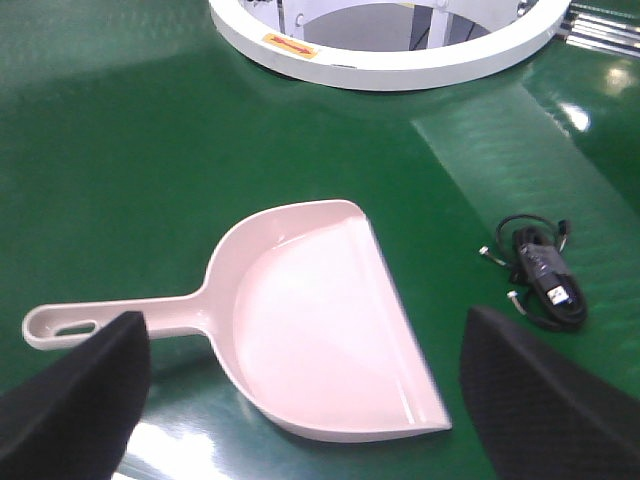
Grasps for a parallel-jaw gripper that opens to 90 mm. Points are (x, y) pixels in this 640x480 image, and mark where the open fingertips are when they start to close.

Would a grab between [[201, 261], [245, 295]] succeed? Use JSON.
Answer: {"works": true}

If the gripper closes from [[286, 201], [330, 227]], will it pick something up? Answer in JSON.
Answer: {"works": false, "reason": "off_balance"}

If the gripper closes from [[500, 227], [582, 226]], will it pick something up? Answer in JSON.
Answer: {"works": false, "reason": "slips"}

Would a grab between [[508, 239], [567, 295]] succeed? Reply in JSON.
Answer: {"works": false, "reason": "finger_hits_object"}

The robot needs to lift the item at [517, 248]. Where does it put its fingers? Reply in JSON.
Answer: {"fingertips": [[507, 281], [575, 274]]}

